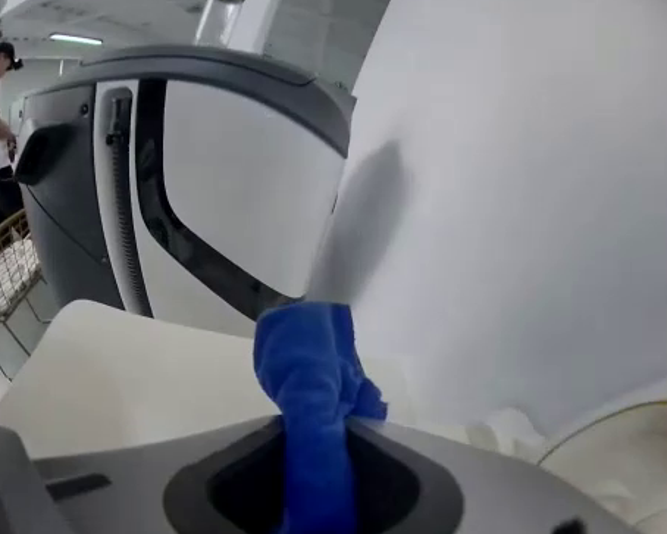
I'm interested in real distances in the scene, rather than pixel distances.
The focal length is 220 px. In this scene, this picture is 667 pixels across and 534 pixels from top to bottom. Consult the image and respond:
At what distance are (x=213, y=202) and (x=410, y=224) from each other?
30.0cm

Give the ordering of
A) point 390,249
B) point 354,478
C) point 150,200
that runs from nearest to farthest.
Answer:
point 354,478 < point 150,200 < point 390,249

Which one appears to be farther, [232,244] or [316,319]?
[232,244]

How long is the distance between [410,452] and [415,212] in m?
0.349

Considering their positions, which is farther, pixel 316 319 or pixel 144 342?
pixel 144 342

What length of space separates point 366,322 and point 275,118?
0.352 meters

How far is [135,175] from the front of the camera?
0.230 m

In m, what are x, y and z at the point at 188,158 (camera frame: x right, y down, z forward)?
(-0.179, -0.146, 0.244)

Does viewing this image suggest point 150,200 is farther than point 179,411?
Yes

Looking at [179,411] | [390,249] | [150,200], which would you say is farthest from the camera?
[390,249]

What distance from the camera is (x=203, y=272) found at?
0.326 m

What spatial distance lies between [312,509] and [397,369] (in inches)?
9.52

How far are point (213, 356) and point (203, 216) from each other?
7.75 inches

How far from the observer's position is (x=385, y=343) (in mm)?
329

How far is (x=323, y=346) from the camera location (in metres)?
0.101

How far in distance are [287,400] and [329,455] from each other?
30 mm

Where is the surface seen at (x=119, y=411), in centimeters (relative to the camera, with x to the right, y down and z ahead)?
(-19.1, 12.1, 11.9)

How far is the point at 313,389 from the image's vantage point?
88 mm

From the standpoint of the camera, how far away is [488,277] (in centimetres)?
19.6

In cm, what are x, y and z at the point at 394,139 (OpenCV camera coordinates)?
(14.5, -30.4, 50.0)

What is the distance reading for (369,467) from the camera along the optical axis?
0.217ft

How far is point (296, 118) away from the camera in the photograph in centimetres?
26.4

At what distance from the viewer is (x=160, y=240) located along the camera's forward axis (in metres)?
0.280
